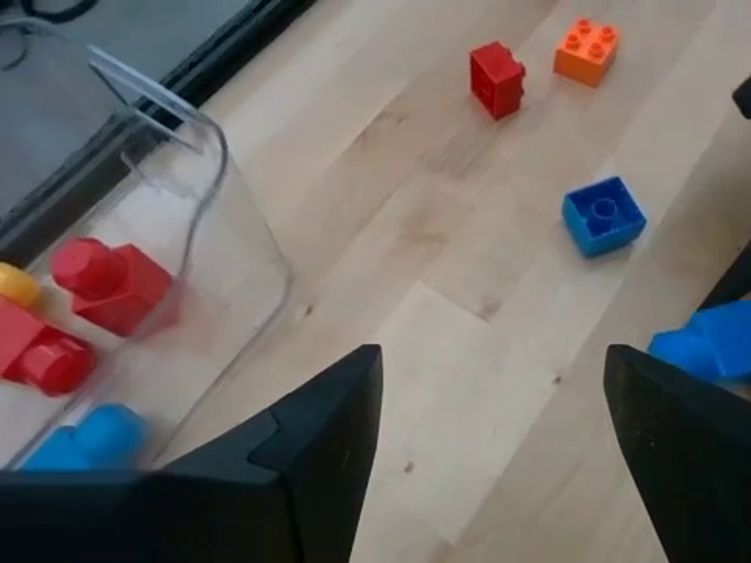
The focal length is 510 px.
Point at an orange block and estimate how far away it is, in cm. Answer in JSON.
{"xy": [587, 47], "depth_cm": 31.6}
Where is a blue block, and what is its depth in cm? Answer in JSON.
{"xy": [604, 218], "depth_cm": 26.4}
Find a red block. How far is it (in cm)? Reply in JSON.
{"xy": [496, 71], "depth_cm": 29.8}
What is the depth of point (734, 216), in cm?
28.2
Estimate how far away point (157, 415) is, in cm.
26.2
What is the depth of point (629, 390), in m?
0.09
